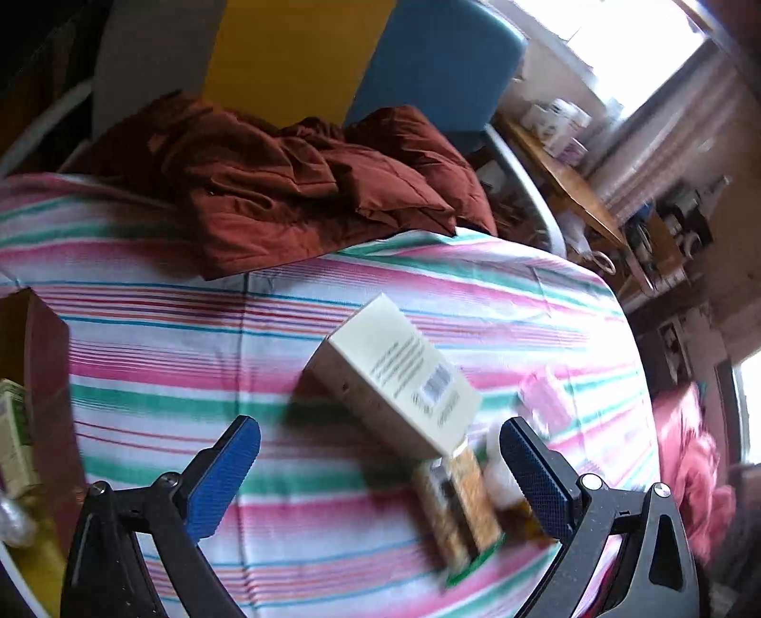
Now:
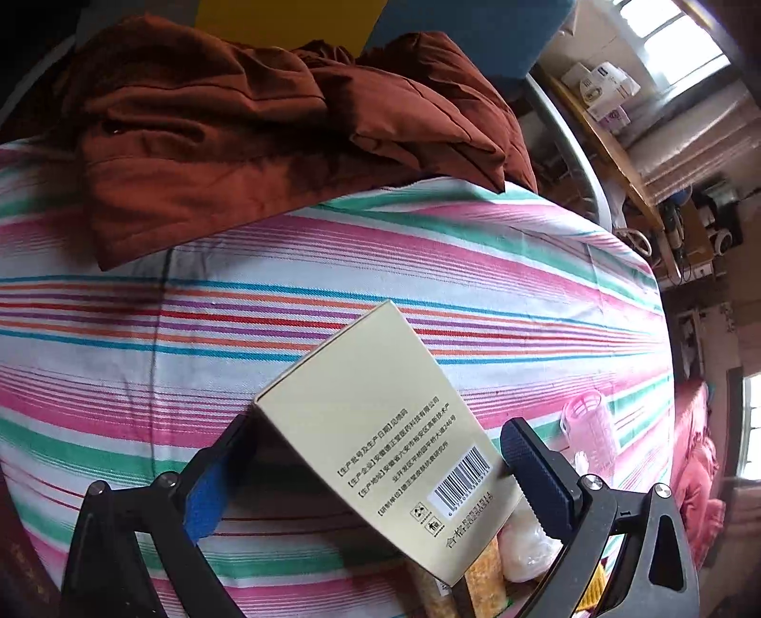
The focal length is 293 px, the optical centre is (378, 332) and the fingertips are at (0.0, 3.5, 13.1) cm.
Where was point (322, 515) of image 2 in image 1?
[351, 445]
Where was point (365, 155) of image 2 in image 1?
[363, 219]
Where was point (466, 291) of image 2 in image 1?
[433, 303]
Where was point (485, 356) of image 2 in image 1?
[449, 344]
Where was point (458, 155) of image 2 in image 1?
[423, 215]
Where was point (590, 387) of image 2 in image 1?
[544, 371]
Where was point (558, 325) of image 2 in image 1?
[508, 325]
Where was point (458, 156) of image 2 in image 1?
[422, 215]
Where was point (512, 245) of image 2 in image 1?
[465, 272]
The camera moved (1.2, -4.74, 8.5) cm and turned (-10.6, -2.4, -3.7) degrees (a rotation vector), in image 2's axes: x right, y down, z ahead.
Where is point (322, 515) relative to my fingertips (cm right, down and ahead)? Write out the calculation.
Match in image 1: (351, 445)
Lens distortion: too large to triangulate
Estimated depth ≈ 11.4 cm
Right of the camera ≈ -2.6 cm
Down from the camera ≈ 8.4 cm
Offset = (right, down, depth) - fingertips = (-2.6, 8.4, 11.4) - (0.0, 3.5, 13.1) = (-2.6, 4.9, -1.7) cm
Between the fingers? no
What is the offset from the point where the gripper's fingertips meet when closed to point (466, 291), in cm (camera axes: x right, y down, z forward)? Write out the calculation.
Match in image 1: (433, 303)
Lens distortion: small
With the camera's turn undone = (433, 303) rotated by (10.6, 2.4, 3.7) degrees = (452, 250)
Parallax in y = 250 - 291 = -41 px
Pixels from centre = 250 - 332 = -82 px
Depth = (focal length × move down - pixels from centre × move ahead) / parallax = (293 × (-4.74) - (-82) × 8.5) / (-41) = (-1388.82 - (-697)) / (-41) = -691.82 / (-41) = 16.9 cm
Right of the camera ≈ 5.3 cm
Down from the camera ≈ -2.5 cm
Offset = (right, down, depth) - fingertips = (5.3, -2.5, 16.9) - (0.0, 3.5, 13.1) = (5.3, -6.0, 3.8) cm
Between the fingers? no
